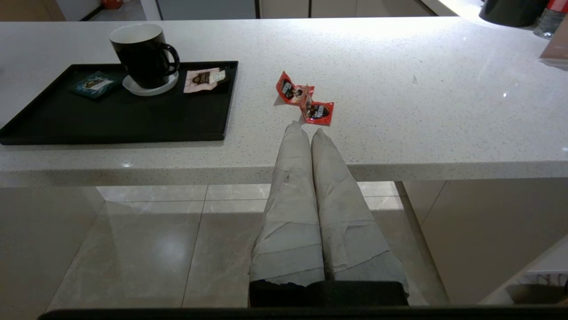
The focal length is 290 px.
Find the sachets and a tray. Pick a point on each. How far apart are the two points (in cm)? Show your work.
Sachets: pixel (294, 89), depth ~ 52.8 cm
Tray: pixel (133, 118), depth ~ 48.1 cm
Offset in the image plane ~ 27.9 cm
Depth offset = 52.8 - 48.1 = 4.7 cm
Total distance = sqrt(offset in the image plane**2 + depth offset**2) = sqrt(27.9**2 + 4.7**2) = 28.3 cm
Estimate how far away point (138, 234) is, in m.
1.369
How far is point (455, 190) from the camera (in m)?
1.041
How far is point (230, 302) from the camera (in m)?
1.162
